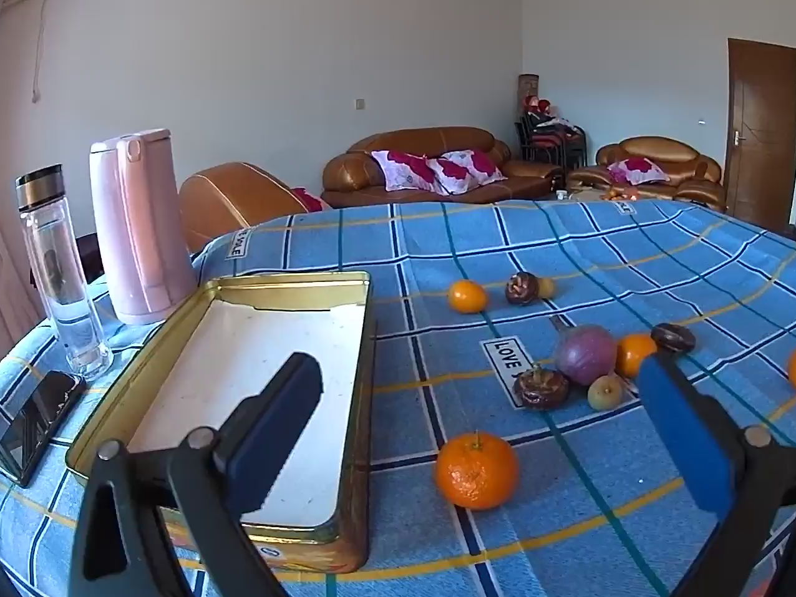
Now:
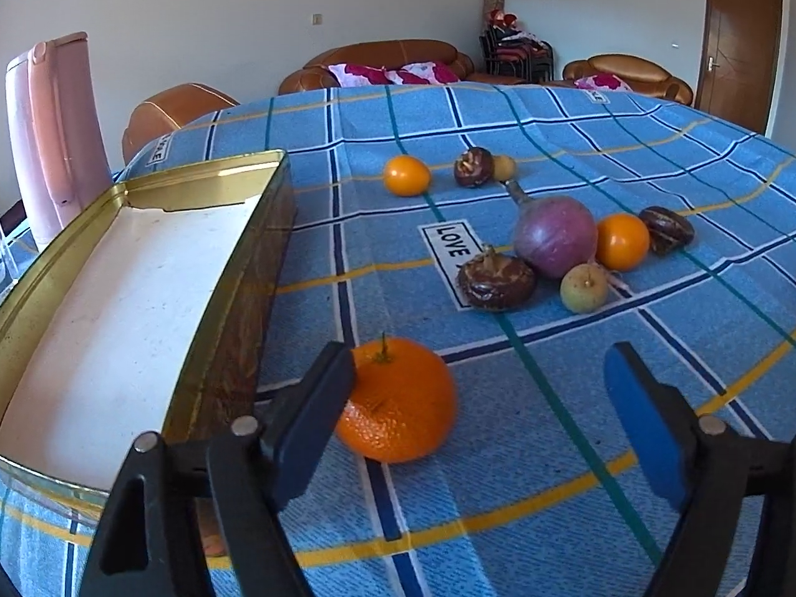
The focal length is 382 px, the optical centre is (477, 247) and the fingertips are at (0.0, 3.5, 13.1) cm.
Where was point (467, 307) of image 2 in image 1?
[521, 407]
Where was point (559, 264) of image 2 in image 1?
[587, 377]
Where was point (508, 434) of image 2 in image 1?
[549, 491]
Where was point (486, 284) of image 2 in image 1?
[535, 392]
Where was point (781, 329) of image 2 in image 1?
[759, 414]
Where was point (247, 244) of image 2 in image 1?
[362, 357]
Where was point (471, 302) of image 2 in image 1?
[524, 404]
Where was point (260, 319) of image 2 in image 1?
[368, 413]
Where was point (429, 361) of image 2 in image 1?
[502, 446]
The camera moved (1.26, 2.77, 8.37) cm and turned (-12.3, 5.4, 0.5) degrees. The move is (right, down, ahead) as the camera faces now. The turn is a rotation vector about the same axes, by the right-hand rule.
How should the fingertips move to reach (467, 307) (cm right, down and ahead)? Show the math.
In image 1: (521, 407)
Lens distortion: too large to triangulate
Depth by eye ≈ 20.2 cm
Right of the camera = (x - centre x) × depth / focal length = (467 - 477) × 20.2 / 382 = -0.5 cm
Down from the camera = (y - centre y) × depth / focal length = (307 - 247) × 20.2 / 382 = 3.2 cm
Offset = (right, down, depth) - fingertips = (-0.5, 3.2, 20.2) - (0.0, 3.5, 13.1) = (-0.5, -0.3, 7.1) cm
Between the fingers? no
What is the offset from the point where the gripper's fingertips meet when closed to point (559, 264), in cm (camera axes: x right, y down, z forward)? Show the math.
In image 1: (587, 377)
Lens distortion: too large to triangulate
Depth by eye ≈ 20.5 cm
Right of the camera = (x - centre x) × depth / focal length = (559 - 477) × 20.5 / 382 = 4.4 cm
Down from the camera = (y - centre y) × depth / focal length = (264 - 247) × 20.5 / 382 = 0.9 cm
Offset = (right, down, depth) - fingertips = (4.4, 0.9, 20.5) - (0.0, 3.5, 13.1) = (4.4, -2.6, 7.4) cm
Between the fingers? no
